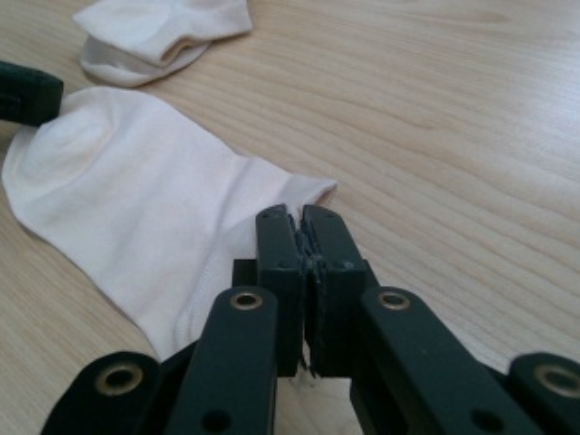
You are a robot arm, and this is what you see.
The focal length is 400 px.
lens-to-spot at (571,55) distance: 21 cm
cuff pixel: (307,193)
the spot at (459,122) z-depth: 19 cm
